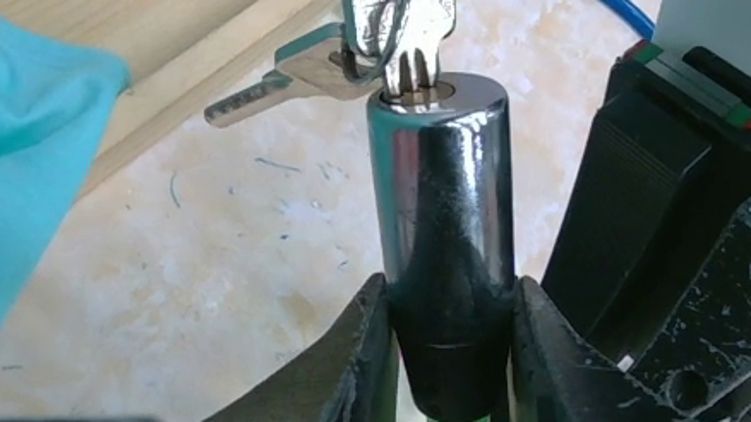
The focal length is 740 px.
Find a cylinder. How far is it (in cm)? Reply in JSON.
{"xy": [439, 134], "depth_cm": 11.2}
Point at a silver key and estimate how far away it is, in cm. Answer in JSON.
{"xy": [369, 6], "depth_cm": 11.3}
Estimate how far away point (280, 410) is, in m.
0.082
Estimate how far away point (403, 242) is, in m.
0.121
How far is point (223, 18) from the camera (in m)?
0.394
